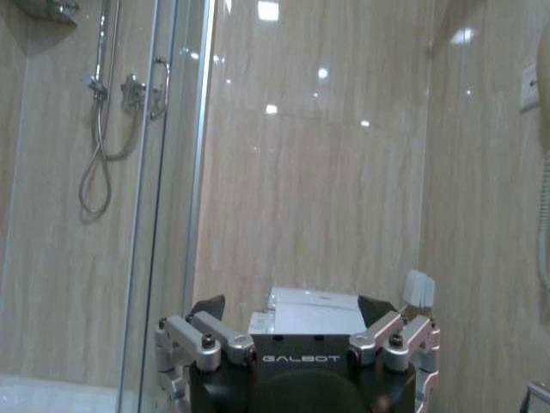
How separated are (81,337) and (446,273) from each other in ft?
5.35

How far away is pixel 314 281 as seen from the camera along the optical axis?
1.33 metres

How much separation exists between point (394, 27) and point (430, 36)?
18.1 cm

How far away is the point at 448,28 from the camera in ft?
4.13

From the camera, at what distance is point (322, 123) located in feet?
4.47

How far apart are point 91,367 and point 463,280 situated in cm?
161.6

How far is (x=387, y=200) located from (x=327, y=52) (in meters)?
0.62

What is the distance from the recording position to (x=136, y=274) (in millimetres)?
896

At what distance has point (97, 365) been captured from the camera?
1.28 meters

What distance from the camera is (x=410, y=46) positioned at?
138.0 centimetres

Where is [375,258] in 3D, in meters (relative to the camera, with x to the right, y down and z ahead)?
(0.466, 0.173, 1.344)

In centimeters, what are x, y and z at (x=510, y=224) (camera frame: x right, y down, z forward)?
(70.4, 3.3, 84.3)

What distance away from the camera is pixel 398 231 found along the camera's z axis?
1.35m

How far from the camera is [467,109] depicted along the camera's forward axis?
108.0 centimetres

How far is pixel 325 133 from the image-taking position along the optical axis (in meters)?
1.36

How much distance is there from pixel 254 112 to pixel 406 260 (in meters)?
0.91

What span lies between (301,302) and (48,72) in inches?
56.24

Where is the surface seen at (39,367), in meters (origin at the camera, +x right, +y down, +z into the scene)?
(-1.104, 0.545, 1.276)
